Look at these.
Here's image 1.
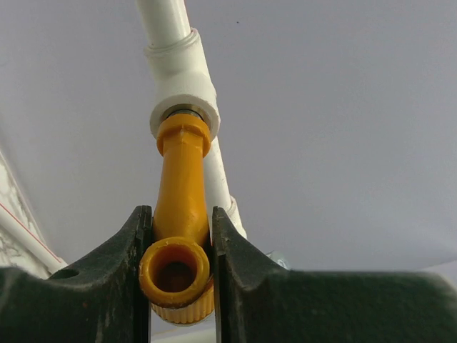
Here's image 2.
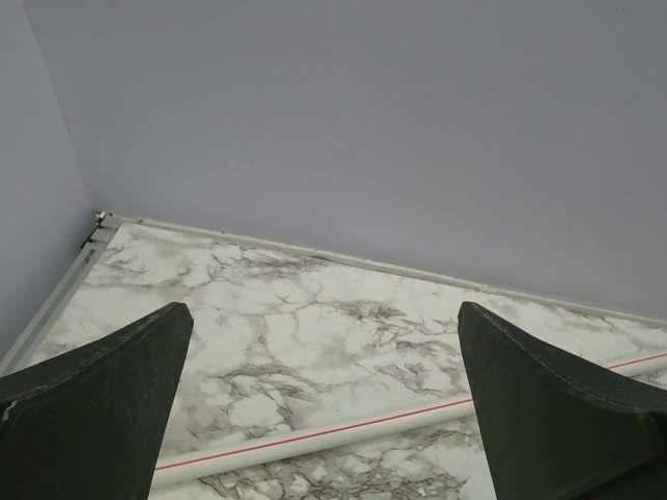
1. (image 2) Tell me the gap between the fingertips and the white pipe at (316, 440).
375 mm.
